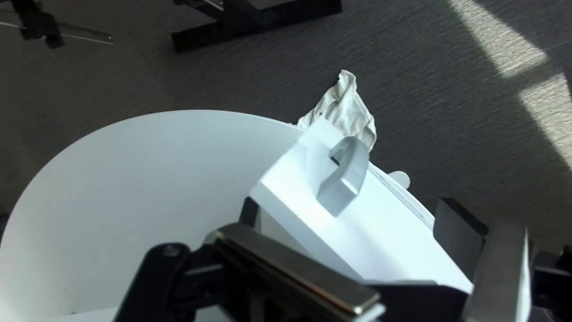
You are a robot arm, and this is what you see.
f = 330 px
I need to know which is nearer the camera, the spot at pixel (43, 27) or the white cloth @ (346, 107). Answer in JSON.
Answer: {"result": "spot at pixel (43, 27)"}
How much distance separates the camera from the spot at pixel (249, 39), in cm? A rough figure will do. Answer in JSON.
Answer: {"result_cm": 125}
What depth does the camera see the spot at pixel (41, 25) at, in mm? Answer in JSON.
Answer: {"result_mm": 432}
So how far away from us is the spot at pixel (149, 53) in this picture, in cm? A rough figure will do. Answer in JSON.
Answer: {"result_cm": 134}
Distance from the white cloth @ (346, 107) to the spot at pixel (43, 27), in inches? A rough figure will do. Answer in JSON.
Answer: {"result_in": 39}
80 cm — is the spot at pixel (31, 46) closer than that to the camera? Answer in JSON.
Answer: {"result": false}
